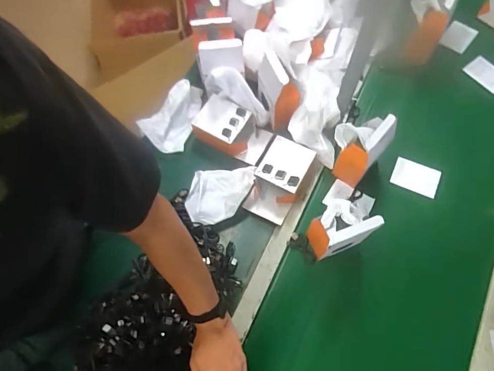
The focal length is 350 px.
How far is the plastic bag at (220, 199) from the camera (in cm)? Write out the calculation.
Edges: (188, 192), (250, 192)
True size ≈ 13.3 cm
Size in the image = 250 - 188 = 62 px
Depth = focal length × true size / size in the image = 350 × 13.3 / 62 = 75.1 cm
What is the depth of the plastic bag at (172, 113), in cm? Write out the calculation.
Edges: (150, 141), (202, 90)
True size ≈ 17.6 cm
Size in the image = √((202 - 150)² + (141 - 90)²) = 73 px
Depth = focal length × true size / size in the image = 350 × 17.6 / 73 = 84.4 cm
